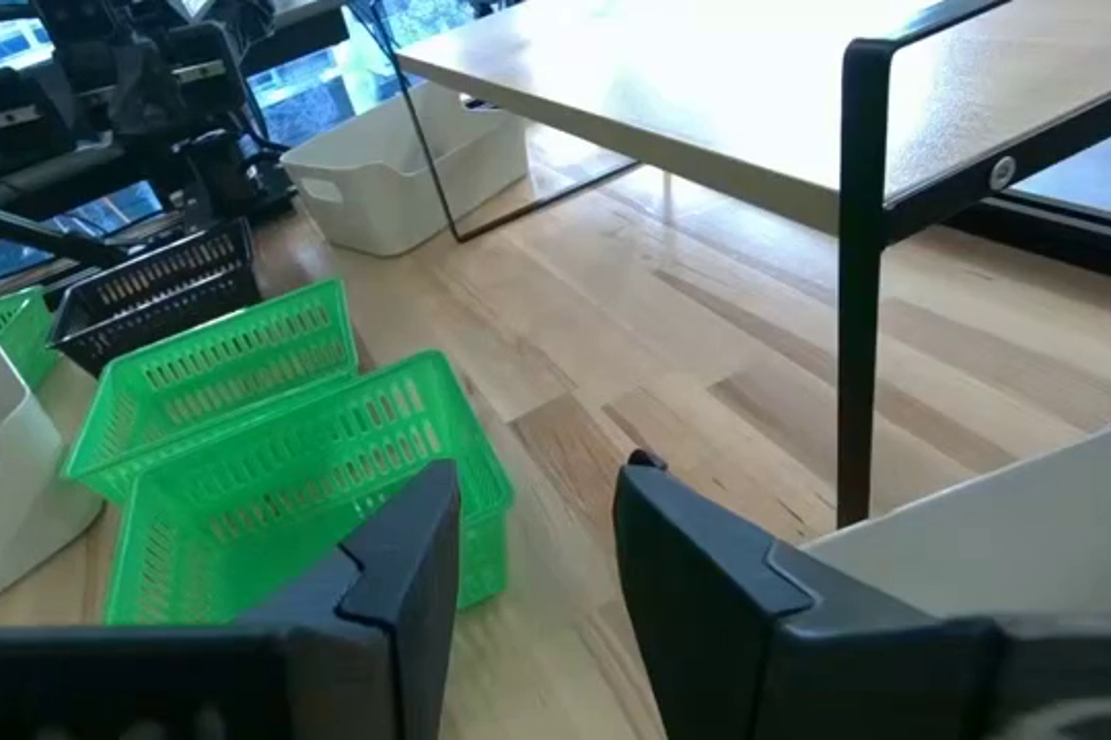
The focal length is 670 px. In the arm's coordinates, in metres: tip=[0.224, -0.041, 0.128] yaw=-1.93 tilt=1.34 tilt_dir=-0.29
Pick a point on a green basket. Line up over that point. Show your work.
Green basket: at (243, 506)
Where the gripper would land: below the picture
Gap right in the picture ≈ -0.165 m
Gap up in the picture ≈ 0.151 m
Picture right, in the arm's axes = (cos(yaw), sin(yaw)) = (cos(-1.93), sin(-1.93)) = (-0.352, -0.936)
Picture up, in the arm's axes = (-sin(yaw), cos(yaw)) = (0.936, -0.352)
Move = gap right × picture right + gap up × picture up = -0.165 × (-0.352, -0.936) + 0.151 × (0.936, -0.352) = (0.199, 0.101) m
Target = tip + move = (0.224, -0.041) + (0.199, 0.101) = (0.423, 0.060) m
Length of the move = √(0.199² + 0.101²) = 0.223 m
Lined up to begin with (within 0.02 m)? 0.223 ≥ 0.02, so no
